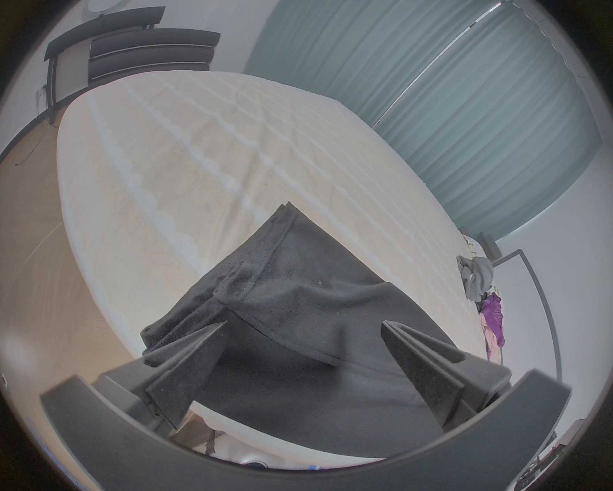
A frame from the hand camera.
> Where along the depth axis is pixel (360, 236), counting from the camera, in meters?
Approximately 0.230 m.
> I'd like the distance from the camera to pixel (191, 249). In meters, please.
Approximately 0.113 m.
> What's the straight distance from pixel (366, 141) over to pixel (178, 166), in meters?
Approximately 0.681 m.
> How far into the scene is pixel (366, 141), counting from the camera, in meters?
Approximately 0.584 m.
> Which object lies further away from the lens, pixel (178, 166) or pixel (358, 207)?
Pixel (358, 207).
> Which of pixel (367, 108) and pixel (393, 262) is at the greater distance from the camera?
Pixel (367, 108).
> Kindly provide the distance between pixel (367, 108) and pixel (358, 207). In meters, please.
Approximately 1.471 m.
